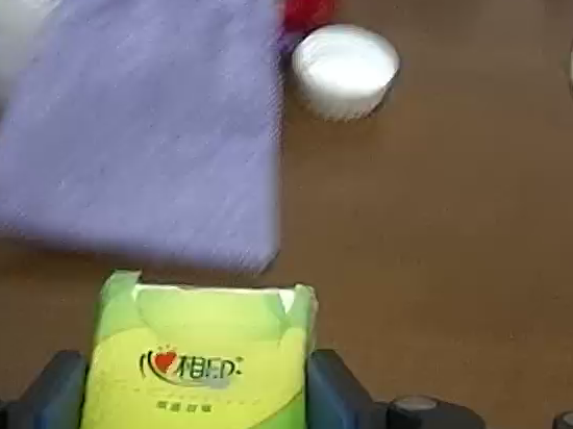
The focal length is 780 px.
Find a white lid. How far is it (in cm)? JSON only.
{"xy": [346, 69], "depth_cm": 31.4}
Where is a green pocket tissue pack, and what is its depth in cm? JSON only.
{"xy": [194, 424], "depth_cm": 12.2}
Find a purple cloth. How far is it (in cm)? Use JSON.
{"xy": [143, 102], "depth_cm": 27.3}
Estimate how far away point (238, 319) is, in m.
0.132
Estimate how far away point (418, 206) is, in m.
0.270
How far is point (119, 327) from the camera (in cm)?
13.2
